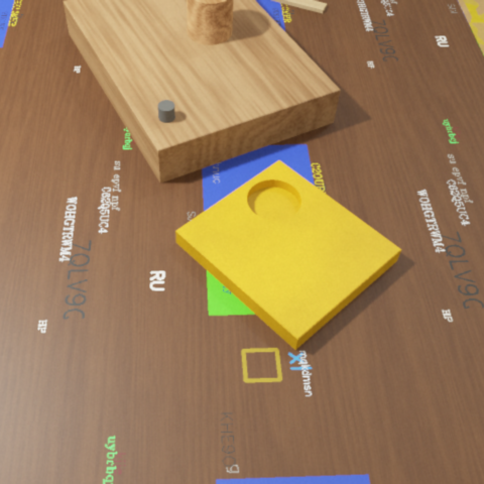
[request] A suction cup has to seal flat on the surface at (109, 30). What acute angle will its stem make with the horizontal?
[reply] 90 deg
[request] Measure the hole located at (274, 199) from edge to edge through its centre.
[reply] 3.5cm
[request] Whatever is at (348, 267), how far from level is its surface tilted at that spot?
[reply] 0 deg
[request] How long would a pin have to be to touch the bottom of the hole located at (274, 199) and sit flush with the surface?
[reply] 0.7cm
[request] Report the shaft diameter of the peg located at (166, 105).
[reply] 1.1cm
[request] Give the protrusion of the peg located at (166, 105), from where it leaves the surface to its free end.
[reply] 1.0cm
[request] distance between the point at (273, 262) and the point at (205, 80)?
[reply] 15.4cm
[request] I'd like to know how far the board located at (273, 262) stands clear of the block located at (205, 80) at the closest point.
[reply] 2.6cm
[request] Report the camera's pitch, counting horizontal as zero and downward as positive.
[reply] 52 deg
